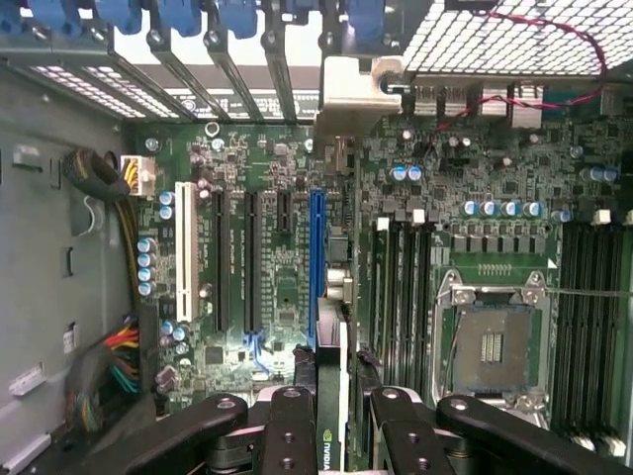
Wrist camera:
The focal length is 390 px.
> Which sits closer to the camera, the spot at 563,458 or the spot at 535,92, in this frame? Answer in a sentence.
The spot at 563,458 is the nearer one.
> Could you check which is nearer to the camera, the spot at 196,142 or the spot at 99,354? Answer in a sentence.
The spot at 99,354 is nearer the lens.
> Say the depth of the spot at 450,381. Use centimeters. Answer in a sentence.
The spot at 450,381 sits about 25.6 cm away.
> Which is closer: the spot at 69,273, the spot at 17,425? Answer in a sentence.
It's the spot at 17,425.
